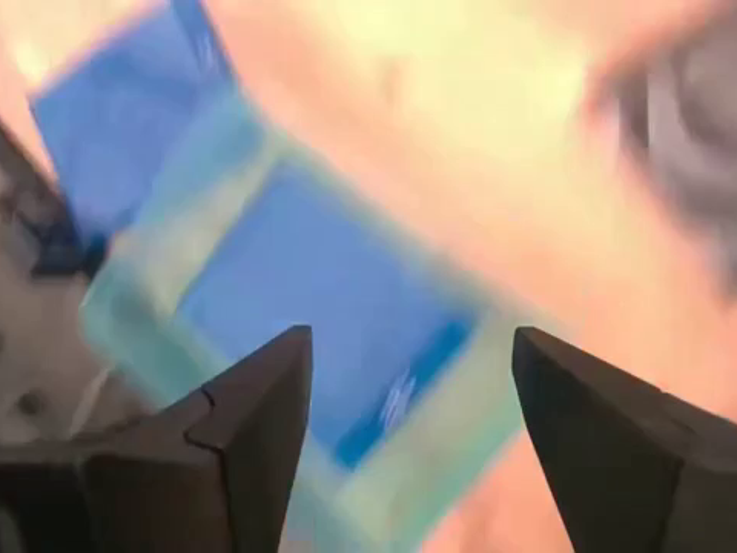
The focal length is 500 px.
Q1. From the camera's point of view, which is nearer: pixel (x=240, y=424) or pixel (x=432, y=415)?
A1. pixel (x=240, y=424)

Q2. How do pixel (x=3, y=88) and pixel (x=598, y=354) compare, which is closer to the camera?
A2. pixel (x=598, y=354)

Q3. What is the distance between pixel (x=598, y=354) and pixel (x=3, y=88), measured point to point? (Unit: inches)
A3. 20.0

Q4. Estimate how far pixel (x=364, y=274) lies from pixel (x=240, y=424) in the physical scene. (Unit: inches)
A4. 10.6

Q5. Is the separation between pixel (x=656, y=335) and the camera under 5 in?
A5. No

